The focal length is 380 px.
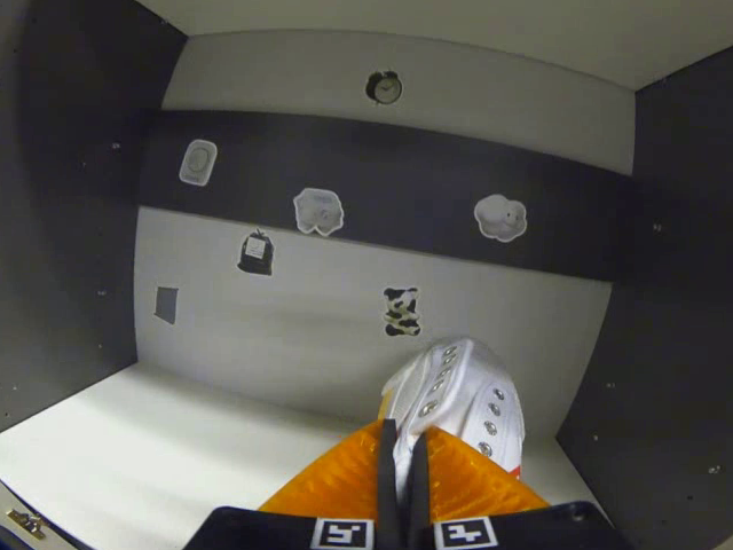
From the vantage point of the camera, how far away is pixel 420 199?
30.7cm

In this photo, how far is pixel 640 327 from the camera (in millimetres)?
242

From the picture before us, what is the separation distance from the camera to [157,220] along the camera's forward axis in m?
0.335

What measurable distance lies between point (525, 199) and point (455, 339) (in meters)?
0.159

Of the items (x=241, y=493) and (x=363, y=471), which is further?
(x=241, y=493)

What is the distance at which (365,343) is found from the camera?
1.105 ft

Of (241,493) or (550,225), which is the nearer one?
(241,493)

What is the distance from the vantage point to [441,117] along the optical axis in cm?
29.1

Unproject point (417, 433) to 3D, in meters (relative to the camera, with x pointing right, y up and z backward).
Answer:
(0.018, -0.069, -0.128)

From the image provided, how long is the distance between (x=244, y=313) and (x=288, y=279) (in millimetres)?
62

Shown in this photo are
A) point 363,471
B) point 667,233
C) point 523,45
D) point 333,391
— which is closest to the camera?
point 363,471

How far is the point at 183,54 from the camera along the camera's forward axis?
0.976 feet

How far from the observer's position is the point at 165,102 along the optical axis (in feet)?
1.016

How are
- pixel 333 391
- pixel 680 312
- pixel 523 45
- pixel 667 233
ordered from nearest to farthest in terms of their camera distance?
pixel 680 312 → pixel 667 233 → pixel 523 45 → pixel 333 391

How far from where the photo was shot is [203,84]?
11.95 inches

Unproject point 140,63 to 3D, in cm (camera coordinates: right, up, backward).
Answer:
(-22.8, 22.4, -24.5)

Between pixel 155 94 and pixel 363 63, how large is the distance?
22.2 centimetres

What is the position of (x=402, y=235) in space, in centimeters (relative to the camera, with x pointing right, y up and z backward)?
(3.1, 3.9, -31.5)

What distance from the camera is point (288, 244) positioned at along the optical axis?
0.326 m

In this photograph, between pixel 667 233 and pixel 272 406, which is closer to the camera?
pixel 667 233

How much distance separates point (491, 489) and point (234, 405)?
327 mm

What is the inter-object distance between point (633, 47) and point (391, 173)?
258 millimetres

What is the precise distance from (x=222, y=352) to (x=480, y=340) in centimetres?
26.0
